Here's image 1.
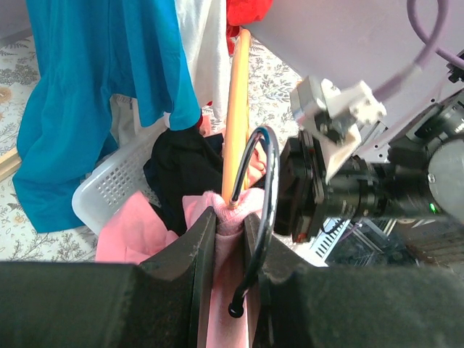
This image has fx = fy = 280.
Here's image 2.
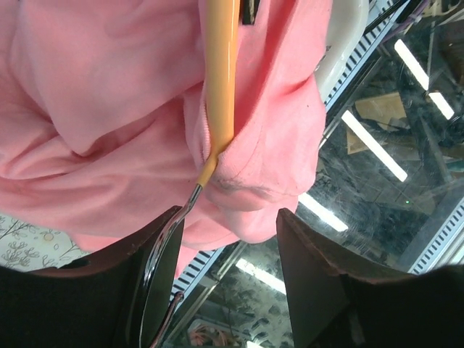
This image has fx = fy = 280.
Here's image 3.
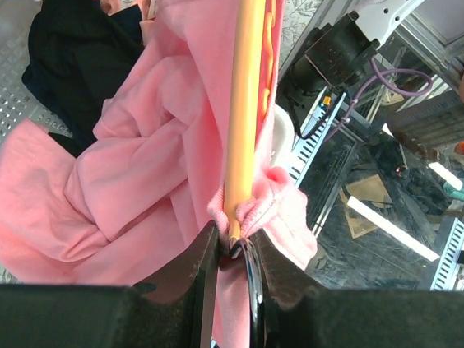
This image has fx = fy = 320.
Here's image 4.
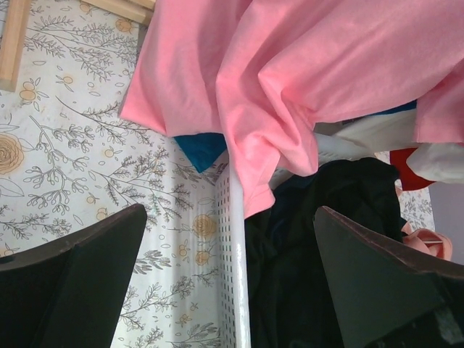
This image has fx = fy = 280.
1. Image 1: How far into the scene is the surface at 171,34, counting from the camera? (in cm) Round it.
around 23 centimeters
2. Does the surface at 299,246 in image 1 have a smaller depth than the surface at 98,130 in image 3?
nope
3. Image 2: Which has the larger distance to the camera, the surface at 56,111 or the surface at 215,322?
the surface at 215,322
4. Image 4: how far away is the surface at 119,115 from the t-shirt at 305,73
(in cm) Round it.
around 21 centimeters
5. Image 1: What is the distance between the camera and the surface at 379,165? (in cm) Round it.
around 27 centimeters
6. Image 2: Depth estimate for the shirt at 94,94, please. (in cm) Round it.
around 17 centimeters
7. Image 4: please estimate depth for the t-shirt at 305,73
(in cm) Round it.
around 27 centimeters
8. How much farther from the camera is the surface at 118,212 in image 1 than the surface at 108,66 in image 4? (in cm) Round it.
12 centimeters
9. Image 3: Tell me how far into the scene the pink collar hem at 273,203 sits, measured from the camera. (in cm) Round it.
around 14 centimeters
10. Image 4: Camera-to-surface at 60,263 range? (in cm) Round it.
around 8 centimeters
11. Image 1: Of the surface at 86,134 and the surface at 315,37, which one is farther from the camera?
the surface at 315,37
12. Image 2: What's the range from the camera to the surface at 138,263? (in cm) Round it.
around 8 centimeters
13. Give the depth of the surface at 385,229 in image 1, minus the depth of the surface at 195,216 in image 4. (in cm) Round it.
90 centimeters
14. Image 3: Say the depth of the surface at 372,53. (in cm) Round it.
around 43 centimeters
